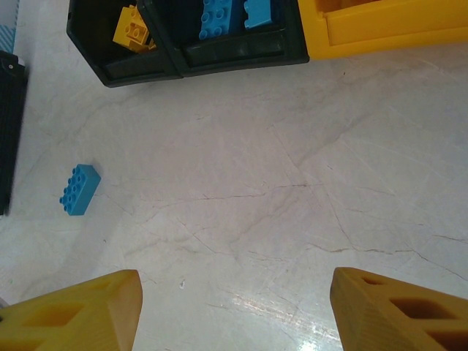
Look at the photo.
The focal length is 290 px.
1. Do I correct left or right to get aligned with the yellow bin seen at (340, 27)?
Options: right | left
right
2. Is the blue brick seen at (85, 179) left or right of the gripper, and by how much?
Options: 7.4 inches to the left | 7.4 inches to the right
7.4 inches to the left
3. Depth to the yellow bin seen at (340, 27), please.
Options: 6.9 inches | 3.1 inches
6.9 inches
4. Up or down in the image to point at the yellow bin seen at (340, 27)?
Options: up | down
up
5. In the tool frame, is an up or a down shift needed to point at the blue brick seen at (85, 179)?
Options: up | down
down
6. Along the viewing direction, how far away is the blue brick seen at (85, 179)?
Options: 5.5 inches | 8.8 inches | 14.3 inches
14.3 inches
